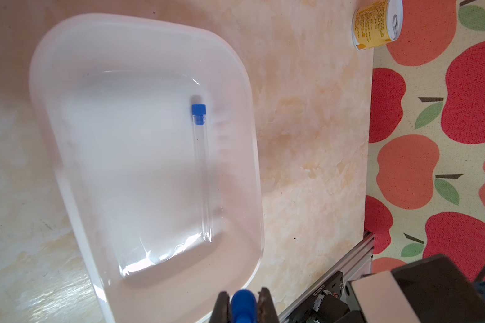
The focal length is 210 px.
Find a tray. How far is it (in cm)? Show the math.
Location: (142, 39)
Opposite edges: (63, 199), (256, 139)
Apparent size = √((256 - 63)² + (199 - 139)²) = 202 px
Real size ≈ 16.1 cm
Distance = focal length × real size / apparent size = 210 × 16.1 / 202 = 16.7 cm
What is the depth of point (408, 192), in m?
0.562
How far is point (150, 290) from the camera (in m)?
0.235
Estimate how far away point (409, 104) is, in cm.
52.4
